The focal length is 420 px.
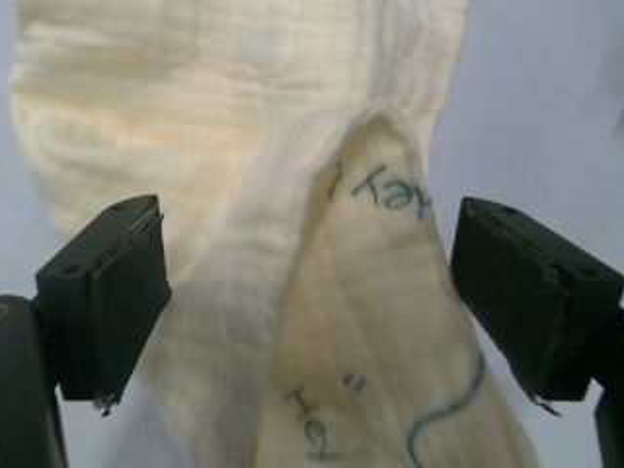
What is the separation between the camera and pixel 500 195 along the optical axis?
16.4cm

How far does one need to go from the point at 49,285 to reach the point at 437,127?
0.464ft

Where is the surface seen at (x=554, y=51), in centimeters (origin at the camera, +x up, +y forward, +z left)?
(7.3, 17.6, -9.7)

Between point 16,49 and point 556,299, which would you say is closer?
point 556,299

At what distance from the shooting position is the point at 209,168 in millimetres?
135

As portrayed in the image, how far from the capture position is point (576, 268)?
75 mm

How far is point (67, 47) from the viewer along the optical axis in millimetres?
132

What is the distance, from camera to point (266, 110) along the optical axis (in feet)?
0.450

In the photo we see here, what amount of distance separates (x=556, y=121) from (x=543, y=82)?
0.017 meters

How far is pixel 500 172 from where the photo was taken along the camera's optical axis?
0.165 metres

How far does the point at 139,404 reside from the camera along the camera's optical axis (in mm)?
131

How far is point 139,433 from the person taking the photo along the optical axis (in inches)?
5.24

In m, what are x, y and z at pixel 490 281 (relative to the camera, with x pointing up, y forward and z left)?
(-0.010, 0.093, -0.038)

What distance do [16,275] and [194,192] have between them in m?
0.068

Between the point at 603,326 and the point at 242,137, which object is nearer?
the point at 603,326

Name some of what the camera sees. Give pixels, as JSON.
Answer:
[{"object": "cloth", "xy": [258, 147]}]

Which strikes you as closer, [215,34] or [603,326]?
[603,326]
